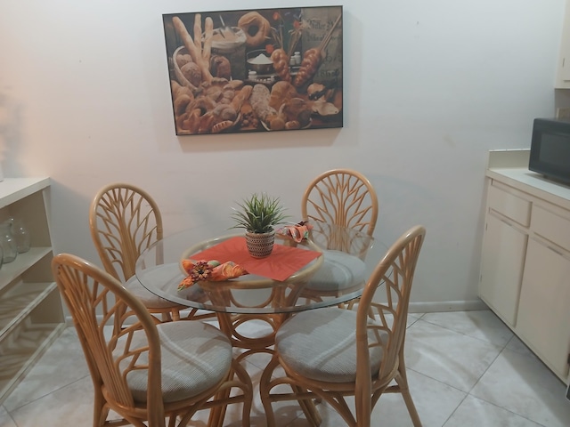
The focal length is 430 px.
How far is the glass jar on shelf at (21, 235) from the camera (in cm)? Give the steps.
Edges: (14, 217), (23, 253)
Real span ≈ 20.9 cm
Span in pixels = sqrt((23 - 14)^2 + (253 - 217)^2) = 37 px
Distance from the camera = focal length * real span / span in pixels = 430 * 20.9 / 37 = 242.9 cm
